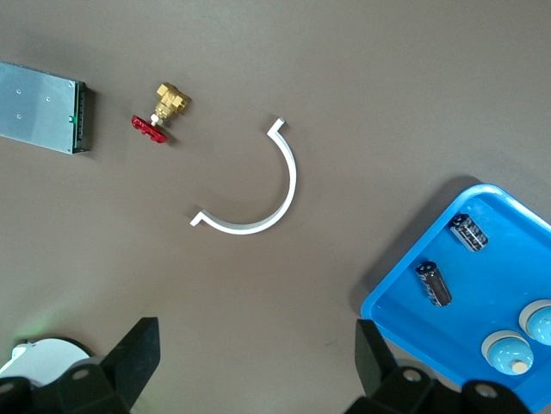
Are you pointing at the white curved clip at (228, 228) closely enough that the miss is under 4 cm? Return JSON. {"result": false}
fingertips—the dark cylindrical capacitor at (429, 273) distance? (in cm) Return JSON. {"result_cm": 38}
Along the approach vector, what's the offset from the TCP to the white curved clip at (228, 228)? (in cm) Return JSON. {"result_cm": 32}
